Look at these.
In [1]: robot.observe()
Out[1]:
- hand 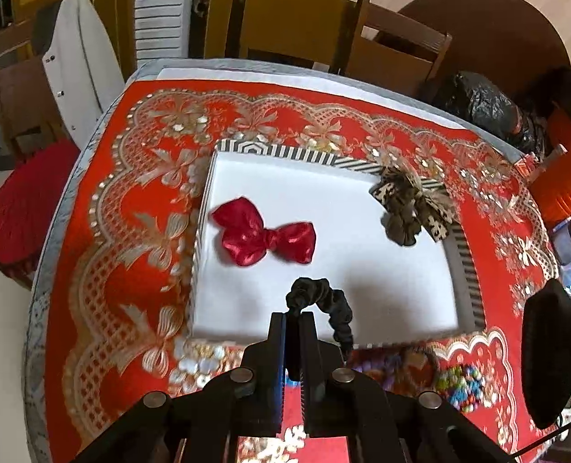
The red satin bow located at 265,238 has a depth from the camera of 27.5 centimetres.
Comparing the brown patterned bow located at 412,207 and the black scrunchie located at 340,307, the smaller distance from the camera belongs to the black scrunchie.
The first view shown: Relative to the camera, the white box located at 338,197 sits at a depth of 35.1 centimetres.
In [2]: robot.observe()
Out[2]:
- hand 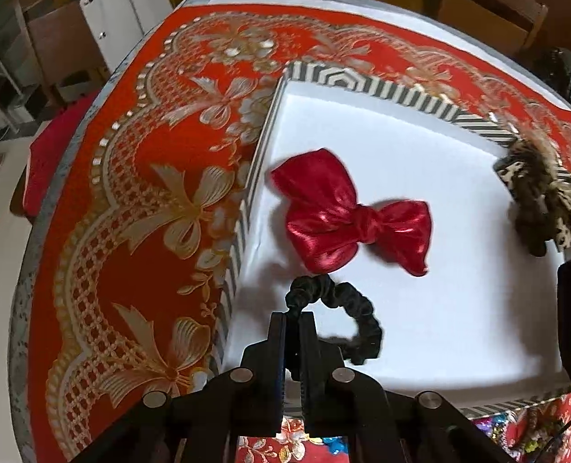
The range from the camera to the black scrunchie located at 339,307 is 15.8 centimetres.
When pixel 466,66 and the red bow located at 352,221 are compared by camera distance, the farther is pixel 466,66.
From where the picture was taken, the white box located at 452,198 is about 19.2 centimetres away.
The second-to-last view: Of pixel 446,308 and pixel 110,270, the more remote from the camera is pixel 446,308.
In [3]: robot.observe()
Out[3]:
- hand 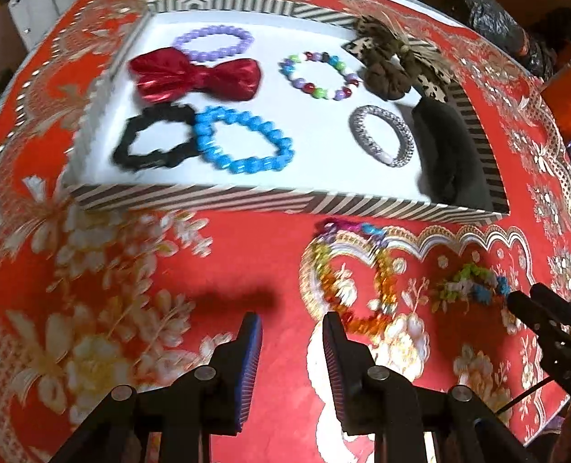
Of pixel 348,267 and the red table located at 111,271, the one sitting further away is pixel 348,267.
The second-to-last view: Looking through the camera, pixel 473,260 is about 17.5 centimetres away.
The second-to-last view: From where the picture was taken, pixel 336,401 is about 7.0 centimetres away.
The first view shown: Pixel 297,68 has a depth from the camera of 52.8 centimetres.
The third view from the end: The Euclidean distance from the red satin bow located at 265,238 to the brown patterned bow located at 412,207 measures 20.8 centimetres.
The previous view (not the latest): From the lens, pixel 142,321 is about 15.0 centimetres away.
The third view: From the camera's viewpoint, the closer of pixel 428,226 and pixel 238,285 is pixel 238,285.
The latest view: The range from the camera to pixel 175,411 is 5.9 centimetres.
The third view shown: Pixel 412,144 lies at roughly 21.6 centimetres from the camera.
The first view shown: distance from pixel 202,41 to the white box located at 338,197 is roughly 94.8 centimetres
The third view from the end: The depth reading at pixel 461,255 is 32.6 centimetres.
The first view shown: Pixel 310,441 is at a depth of 20.2 centimetres.
